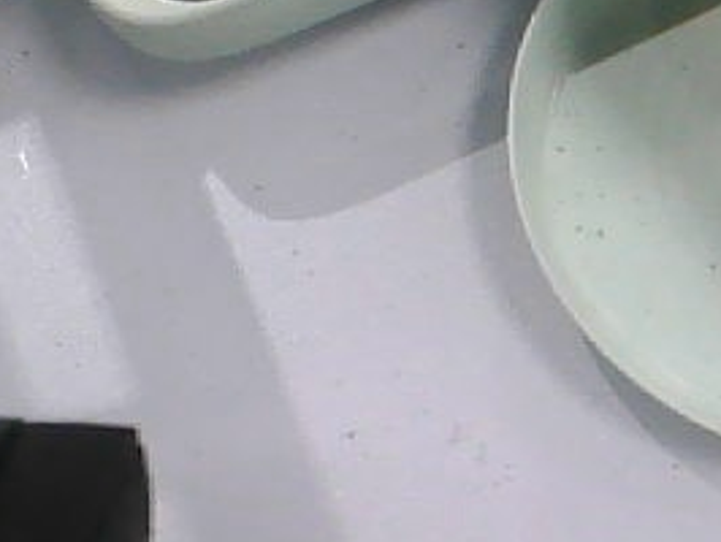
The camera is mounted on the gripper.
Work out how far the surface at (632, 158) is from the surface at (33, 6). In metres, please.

0.188 metres

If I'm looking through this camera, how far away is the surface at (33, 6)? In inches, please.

16.4 inches

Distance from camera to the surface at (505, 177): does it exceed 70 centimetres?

no

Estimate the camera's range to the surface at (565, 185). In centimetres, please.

36.7 centimetres

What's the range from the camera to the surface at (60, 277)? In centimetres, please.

38.5 centimetres

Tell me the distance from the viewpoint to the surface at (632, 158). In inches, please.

14.4 inches

